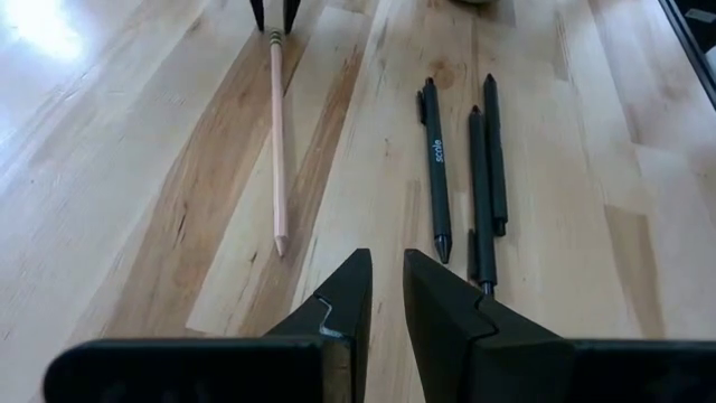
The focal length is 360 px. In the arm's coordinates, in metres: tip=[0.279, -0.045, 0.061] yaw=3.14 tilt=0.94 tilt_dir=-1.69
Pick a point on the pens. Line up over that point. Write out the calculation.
Pens: at (436, 168)
Spot straight below the gripper: (358, 330)
Gap right in the image ≈ 0.047 m
Gap up in the image ≈ 0.096 m
Image right, in the arm's axes = (cos(yaw), sin(yaw)) = (cos(3.14), sin(3.14)) = (-1.000, 0.002)
Image up, in the arm's axes = (-sin(yaw), cos(yaw)) = (-0.002, -1.000)
Move = gap right × image right + gap up × image up = 0.047 × (-1.000, 0.002) + 0.096 × (-0.002, -1.000) = (-0.047, -0.096) m
Goal = tip + move = (0.279, -0.045) + (-0.047, -0.096) = (0.232, -0.141) m
Length of the move = √((-0.047)² + (-0.096)²) = 0.107 m
Lined up to begin with (within 0.02 m)? 0.107 ≥ 0.02, so no
